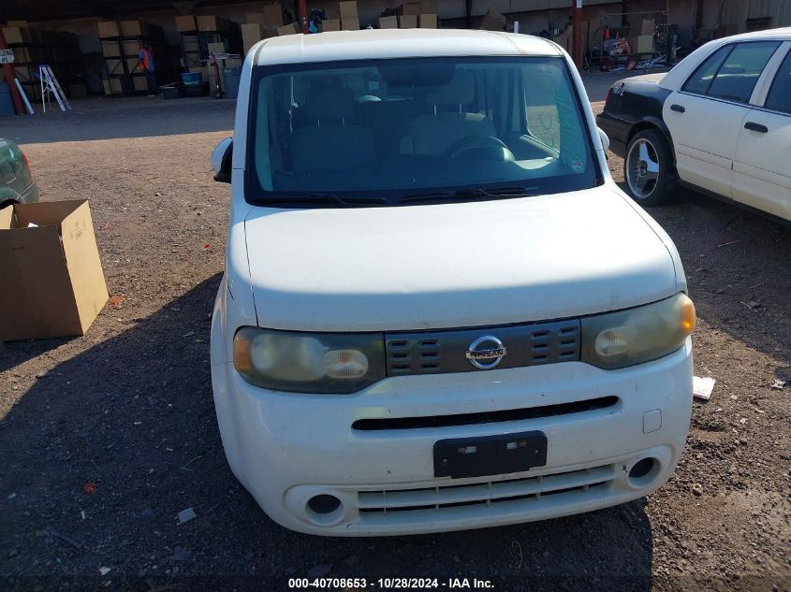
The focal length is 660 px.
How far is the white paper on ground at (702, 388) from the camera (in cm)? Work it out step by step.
Edge pixels: (704, 376), (704, 400)
Physical span: about 13.3 cm
Apparent span = 400 - 376 = 24 px
Depth = focal length * physical span / apparent span = 660 * 13.3 / 24 = 365.8 cm
